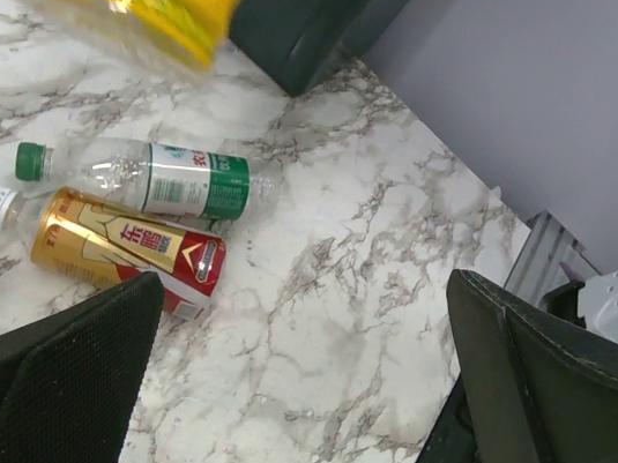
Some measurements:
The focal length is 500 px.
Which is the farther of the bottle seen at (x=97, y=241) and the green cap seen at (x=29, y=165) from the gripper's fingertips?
the green cap

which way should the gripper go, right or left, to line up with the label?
left

